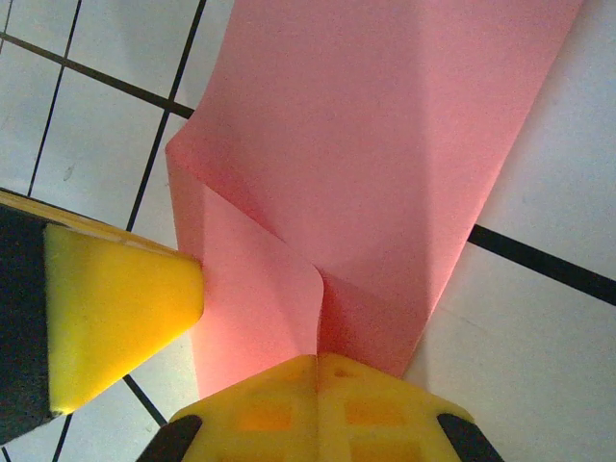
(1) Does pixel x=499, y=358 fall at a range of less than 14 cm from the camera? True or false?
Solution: true
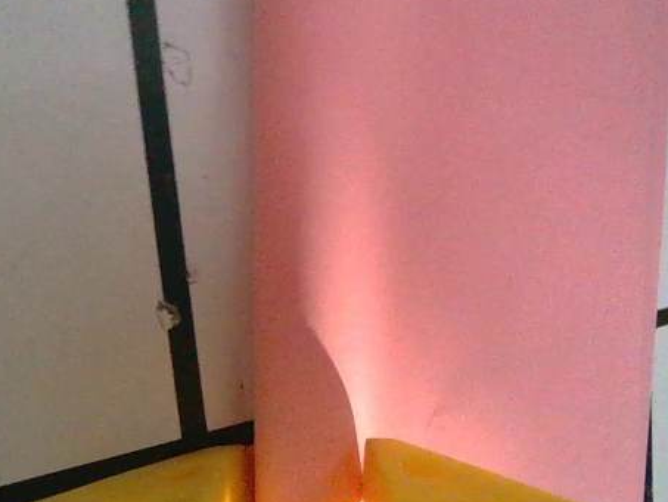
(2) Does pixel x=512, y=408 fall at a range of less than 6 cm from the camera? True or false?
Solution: false
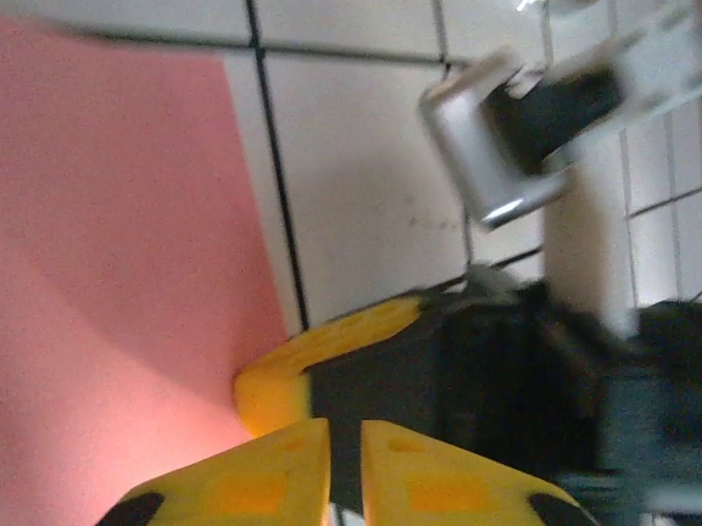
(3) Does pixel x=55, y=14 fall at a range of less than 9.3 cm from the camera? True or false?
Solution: false
